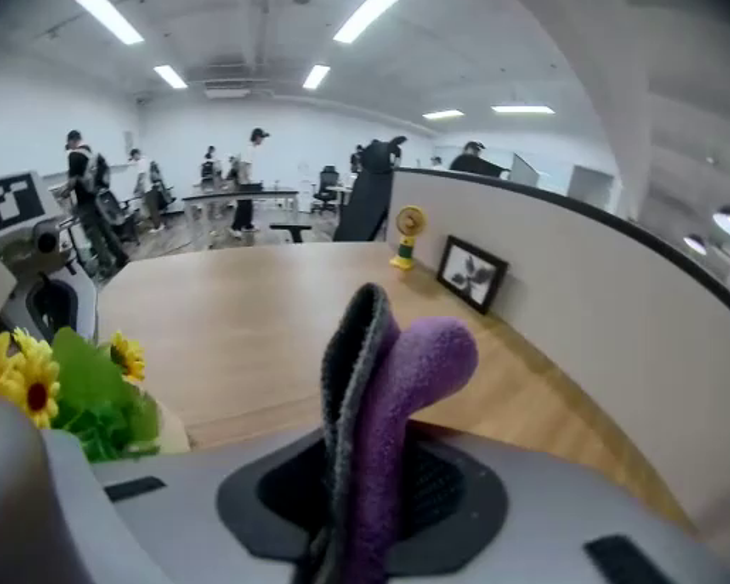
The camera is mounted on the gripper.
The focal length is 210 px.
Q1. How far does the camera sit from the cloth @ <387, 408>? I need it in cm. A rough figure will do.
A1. 7cm

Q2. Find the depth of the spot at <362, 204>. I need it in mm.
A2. 1008mm

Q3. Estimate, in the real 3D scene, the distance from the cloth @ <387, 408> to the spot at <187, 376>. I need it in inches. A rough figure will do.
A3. 10in

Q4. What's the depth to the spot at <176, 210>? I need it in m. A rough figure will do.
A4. 3.70m

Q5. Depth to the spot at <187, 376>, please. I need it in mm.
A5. 191mm

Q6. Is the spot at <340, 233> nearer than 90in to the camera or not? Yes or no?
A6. yes

